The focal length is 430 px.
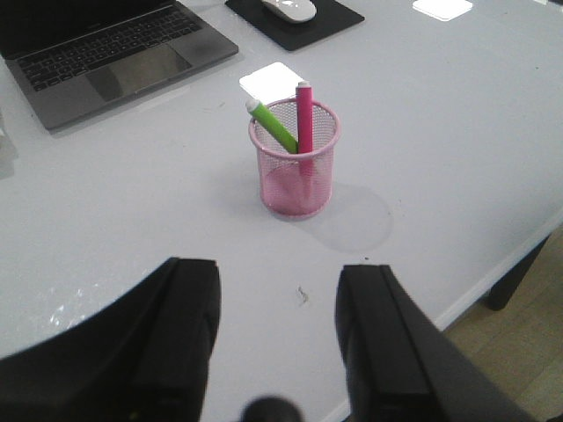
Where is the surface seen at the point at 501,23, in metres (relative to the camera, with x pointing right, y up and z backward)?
(0.364, 0.279, -0.720)

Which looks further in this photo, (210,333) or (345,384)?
(345,384)

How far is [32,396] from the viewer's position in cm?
6.0

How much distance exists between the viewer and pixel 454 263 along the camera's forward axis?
42.7 centimetres

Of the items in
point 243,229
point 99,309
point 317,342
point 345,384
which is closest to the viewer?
point 345,384

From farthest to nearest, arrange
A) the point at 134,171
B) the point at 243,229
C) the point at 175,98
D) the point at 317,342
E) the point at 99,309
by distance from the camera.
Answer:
the point at 175,98 > the point at 134,171 > the point at 243,229 > the point at 99,309 > the point at 317,342

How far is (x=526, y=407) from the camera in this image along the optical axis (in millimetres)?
942

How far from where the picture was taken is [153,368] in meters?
0.076

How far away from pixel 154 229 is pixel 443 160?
34.6 centimetres

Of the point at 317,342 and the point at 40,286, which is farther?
the point at 40,286

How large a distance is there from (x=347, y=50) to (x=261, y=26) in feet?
0.526

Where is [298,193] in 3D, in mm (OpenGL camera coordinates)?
(17, -2, -437)

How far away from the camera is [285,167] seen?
0.407 metres

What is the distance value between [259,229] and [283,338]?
0.121 meters

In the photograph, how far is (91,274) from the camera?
0.435m

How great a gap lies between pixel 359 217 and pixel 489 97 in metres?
0.284

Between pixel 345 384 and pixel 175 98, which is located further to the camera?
pixel 175 98

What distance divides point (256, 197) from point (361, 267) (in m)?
0.385

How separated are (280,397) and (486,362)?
2.758ft

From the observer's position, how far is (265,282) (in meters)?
0.421

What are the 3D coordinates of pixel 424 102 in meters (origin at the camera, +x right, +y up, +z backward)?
(0.195, 0.122, -0.593)

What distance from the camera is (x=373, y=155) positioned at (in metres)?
0.531

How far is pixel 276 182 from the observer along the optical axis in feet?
1.418
